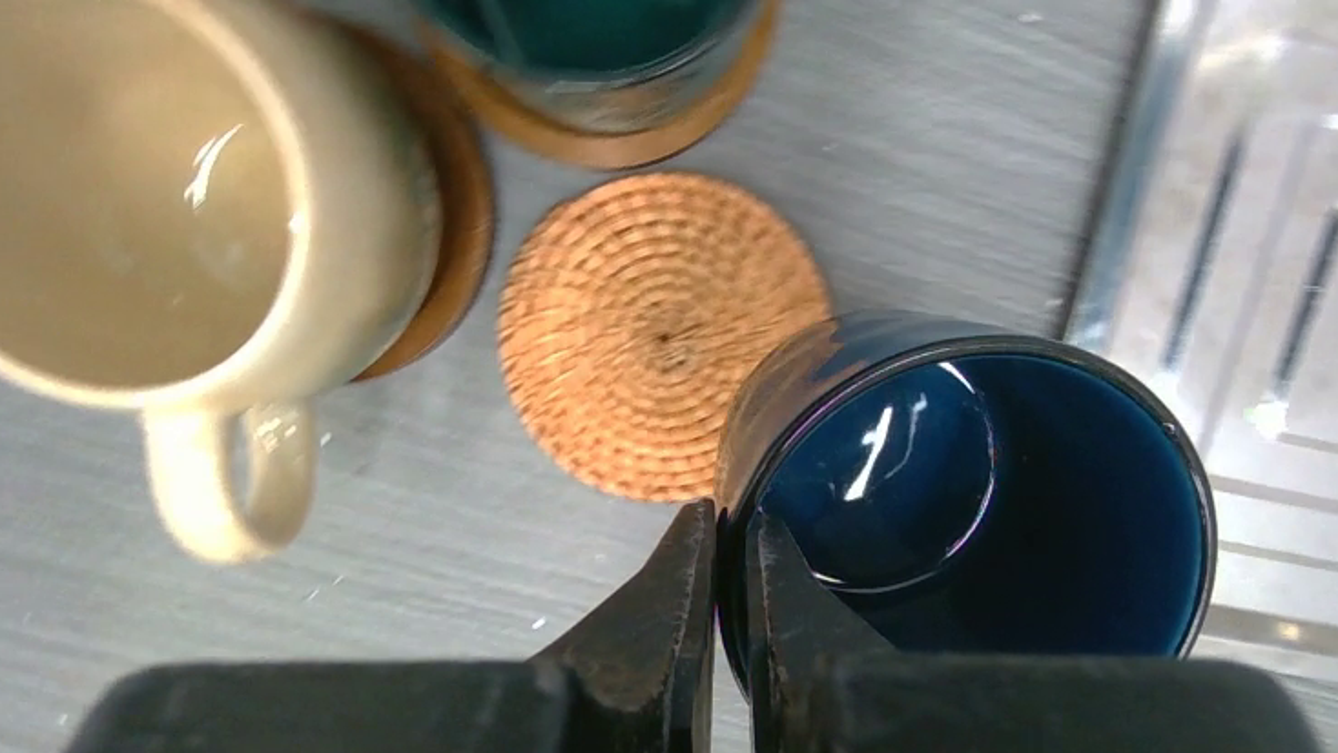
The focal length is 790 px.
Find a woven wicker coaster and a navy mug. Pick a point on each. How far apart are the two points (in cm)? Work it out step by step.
Woven wicker coaster: at (664, 283), depth ~ 25.4 cm
Navy mug: at (970, 465), depth ~ 19.9 cm
Difference in the image plane ~ 10.1 cm
Depth difference = 25.4 - 19.9 = 5.5 cm
Total distance = sqrt(difference in the image plane**2 + depth difference**2) = sqrt(10.1**2 + 5.5**2) = 11.5 cm
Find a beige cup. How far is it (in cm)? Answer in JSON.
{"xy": [203, 201], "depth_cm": 23.0}
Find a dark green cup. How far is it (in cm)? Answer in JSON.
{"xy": [615, 44], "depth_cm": 23.5}
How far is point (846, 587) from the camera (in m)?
0.202
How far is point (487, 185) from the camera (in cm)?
24.1
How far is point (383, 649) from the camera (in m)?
0.279
